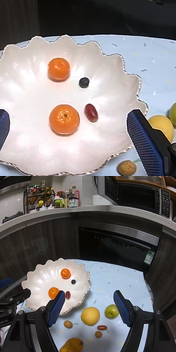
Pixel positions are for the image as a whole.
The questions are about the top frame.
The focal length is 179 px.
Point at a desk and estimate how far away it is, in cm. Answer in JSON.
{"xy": [157, 58], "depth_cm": 43.2}
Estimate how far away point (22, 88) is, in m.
0.337
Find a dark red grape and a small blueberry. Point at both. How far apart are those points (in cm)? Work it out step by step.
Dark red grape: pixel (91, 112), depth: about 28.9 cm
Small blueberry: pixel (84, 82), depth: about 34.5 cm
Offset across the image: about 4.5 cm
Depth offset = 34.5 - 28.9 = 5.6 cm
Total distance = sqrt(offset across the image^2 + depth offset^2) = sqrt(4.5^2 + 5.6^2) = 7.2 cm
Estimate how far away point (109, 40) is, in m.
0.487
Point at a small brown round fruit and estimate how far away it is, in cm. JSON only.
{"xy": [126, 168], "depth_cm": 21.2}
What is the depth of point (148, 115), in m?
0.301
